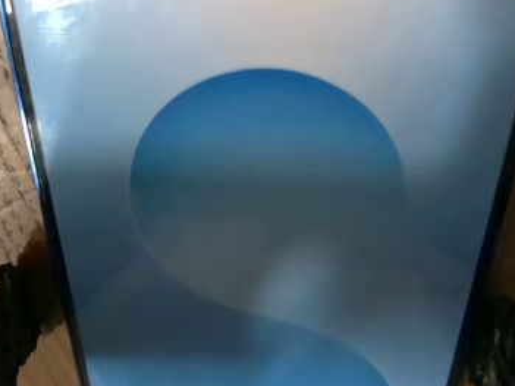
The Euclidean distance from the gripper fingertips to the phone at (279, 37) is 5.7 cm.
